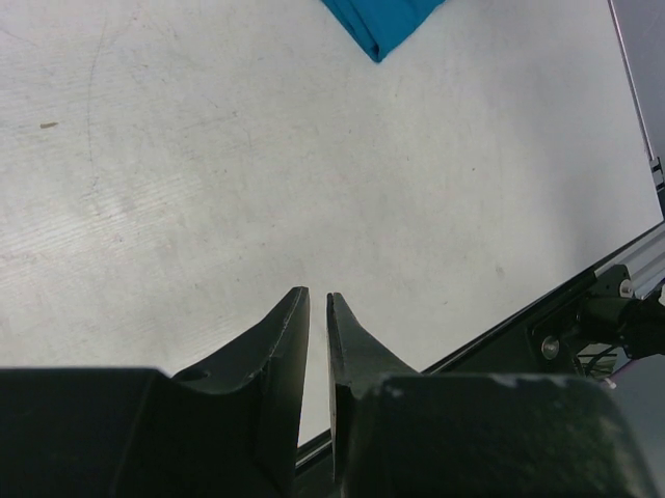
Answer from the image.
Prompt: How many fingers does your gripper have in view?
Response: Two gripper fingers are in view.

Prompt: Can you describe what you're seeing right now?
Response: I see my dark gripper over a mostly bare, whitish work surface, with the corner of a teal cloth at the top edge and some black and metallic hardware at the lower right.

Prompt: Which is closest to the camera between the teal shirt at pixel (379, 21) and the surface at (22, 27)?
Response: The surface at (22, 27), it seems.

Prompt: Please tell me the depth of the surface at (227, 352) as seen from the camera.
Response: It's about 8.9 centimeters away.

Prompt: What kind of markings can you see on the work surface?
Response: It has faint scratches, fine lines and a few small dark specks.

Prompt: Determine whether the surface at (413, 288) is positioned at a distance of less than 80 centimeters from the camera.
Response: Yes.

